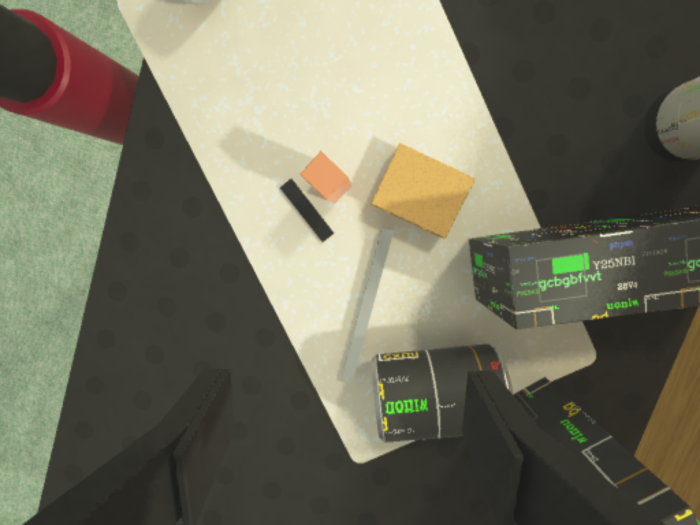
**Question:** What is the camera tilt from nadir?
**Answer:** 7°

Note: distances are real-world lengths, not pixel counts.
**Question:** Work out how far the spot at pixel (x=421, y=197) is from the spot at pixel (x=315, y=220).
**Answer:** 3.9 inches

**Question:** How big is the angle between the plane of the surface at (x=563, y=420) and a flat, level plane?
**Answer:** 90°

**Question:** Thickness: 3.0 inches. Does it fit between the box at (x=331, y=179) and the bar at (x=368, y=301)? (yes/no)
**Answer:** no

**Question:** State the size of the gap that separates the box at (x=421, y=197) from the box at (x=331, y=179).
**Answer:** 0.9 inches

